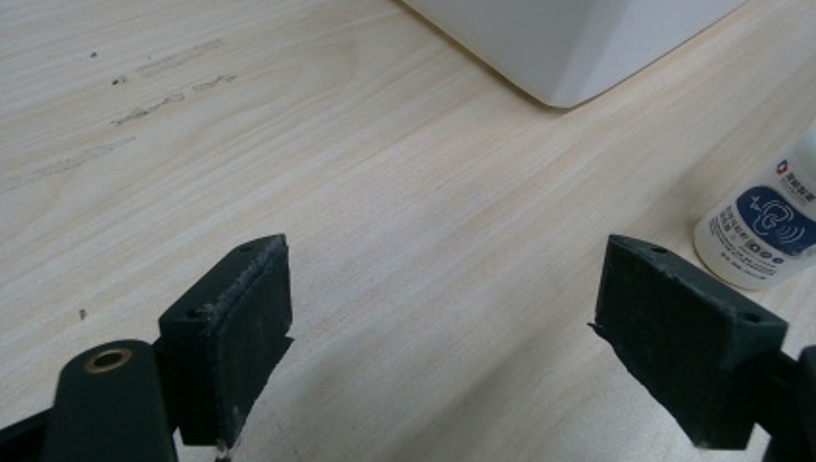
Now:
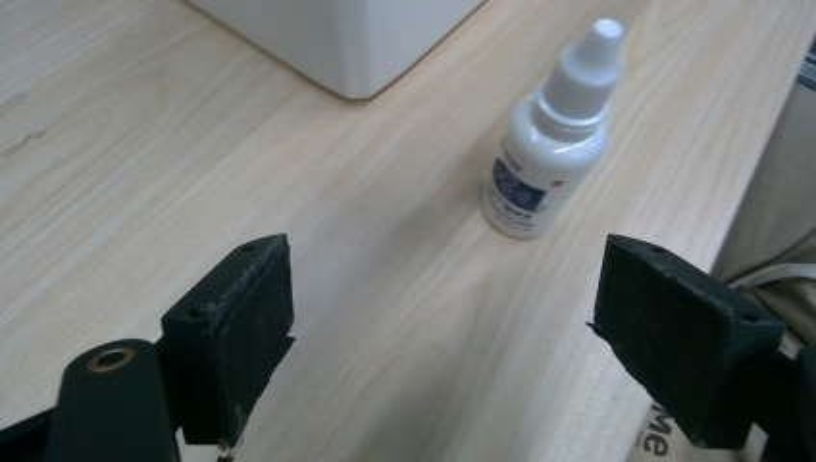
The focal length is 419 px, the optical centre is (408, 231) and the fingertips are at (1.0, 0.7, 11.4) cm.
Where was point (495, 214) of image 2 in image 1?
[722, 253]
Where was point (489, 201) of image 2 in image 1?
[718, 236]
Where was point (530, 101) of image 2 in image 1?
out of view
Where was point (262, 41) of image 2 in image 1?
[461, 35]
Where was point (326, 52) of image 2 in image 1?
[549, 49]
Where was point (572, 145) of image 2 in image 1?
out of view
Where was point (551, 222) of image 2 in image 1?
[793, 275]
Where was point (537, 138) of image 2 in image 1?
out of view
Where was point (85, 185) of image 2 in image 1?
[268, 133]
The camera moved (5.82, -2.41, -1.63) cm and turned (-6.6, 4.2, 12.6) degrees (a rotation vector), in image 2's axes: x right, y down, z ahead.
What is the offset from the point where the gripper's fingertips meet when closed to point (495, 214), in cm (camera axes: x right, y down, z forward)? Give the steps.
Same point in image 1: (722, 253)
Lens distortion: small
Corrected for the turn = (722, 253) rotated by (6.6, -4.2, -12.6) degrees = (672, 142)
Parallax in x = 672 - 495 = 177 px
Pixels from centre = 672 - 408 = 264 px
Depth = (focal length · move right - pixels from centre · move ahead) / parallax = (419 · 5.82 - 264 · (-1.63)) / 177 = (2438.58 - (-430.32)) / 177 = 2868.9 / 177 = 16.2 cm
Right of the camera = (x - centre x) · depth / focal length = (495 - 408) · 16.2 / 419 = 3.4 cm
Down from the camera = (y - centre y) · depth / focal length = (214 - 231) · 16.2 / 419 = -0.7 cm
From the fingertips = (right, down, depth) - fingertips = (3.4, -0.7, 16.2) - (1.0, 0.7, 11.4) = (2.4, -1.4, 4.8) cm
Would the fingertips close on that exact spot? no
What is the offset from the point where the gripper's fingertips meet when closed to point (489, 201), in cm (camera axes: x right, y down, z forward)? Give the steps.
Same point in image 1: (718, 236)
Lens distortion: small
Corrected for the turn = (718, 236) rotated by (6.6, -4.2, -12.6) degrees = (666, 127)
Parallax in x = 666 - 489 = 177 px
Pixels from centre = 666 - 408 = 258 px
Depth = (focal length · move right - pixels from centre · move ahead) / parallax = (419 · 5.82 - 258 · (-1.63)) / 177 = (2438.58 - (-420.54)) / 177 = 2859.12 / 177 = 16.2 cm
Right of the camera = (x - centre x) · depth / focal length = (489 - 408) · 16.2 / 419 = 3.1 cm
Down from the camera = (y - centre y) · depth / focal length = (201 - 231) · 16.2 / 419 = -1.2 cm
From the fingertips = (right, down, depth) - fingertips = (3.1, -1.2, 16.2) - (1.0, 0.7, 11.4) = (2.1, -1.9, 4.8) cm
Would the fingertips close on that exact spot? no
